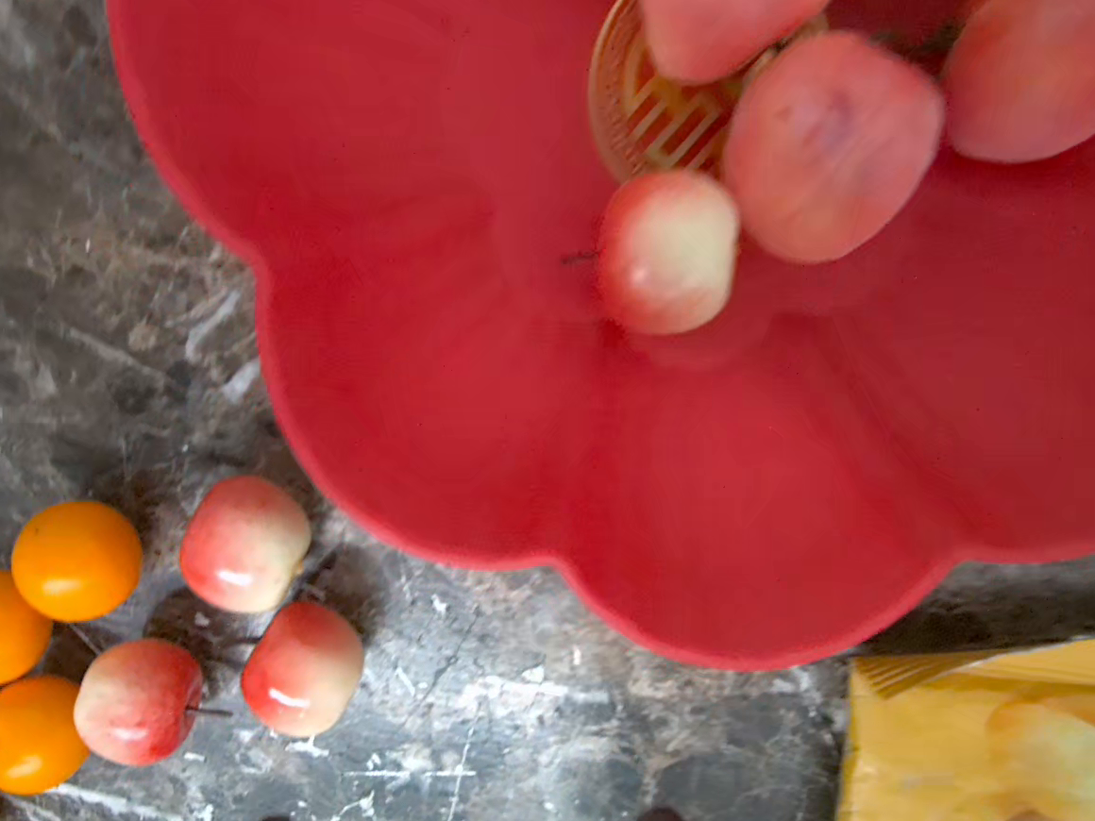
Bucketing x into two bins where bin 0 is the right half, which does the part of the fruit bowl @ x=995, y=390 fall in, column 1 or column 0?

column 0

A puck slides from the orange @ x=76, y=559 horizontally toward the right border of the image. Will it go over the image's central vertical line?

yes

